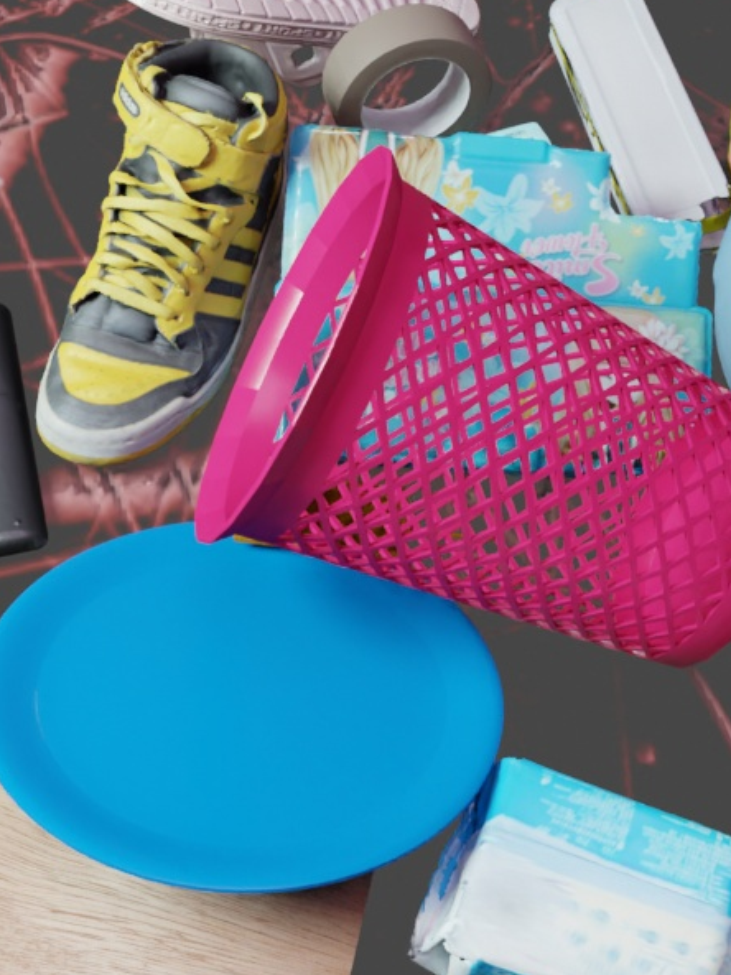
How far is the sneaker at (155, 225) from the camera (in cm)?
76.9
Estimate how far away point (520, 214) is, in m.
0.767
